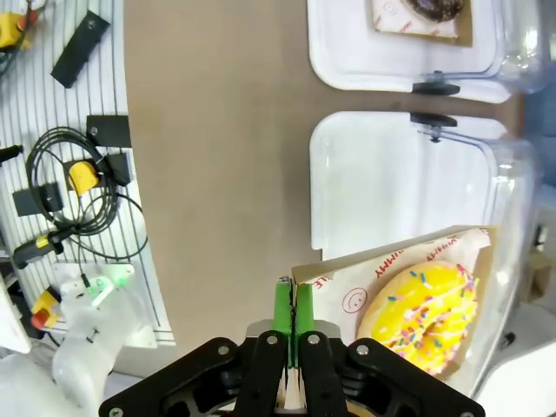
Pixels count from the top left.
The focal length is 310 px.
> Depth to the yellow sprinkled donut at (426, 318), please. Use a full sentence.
The yellow sprinkled donut at (426, 318) is at a depth of 15.5 centimeters.
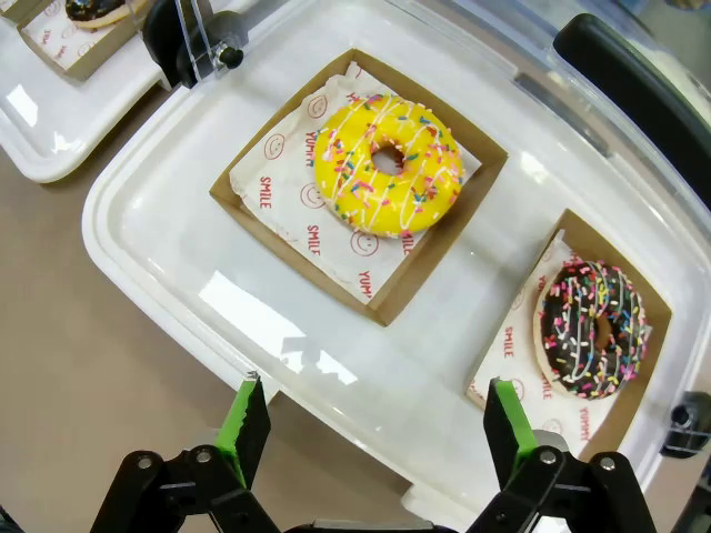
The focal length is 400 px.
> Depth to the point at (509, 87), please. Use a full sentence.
The point at (509, 87) is at a depth of 28.4 centimeters.
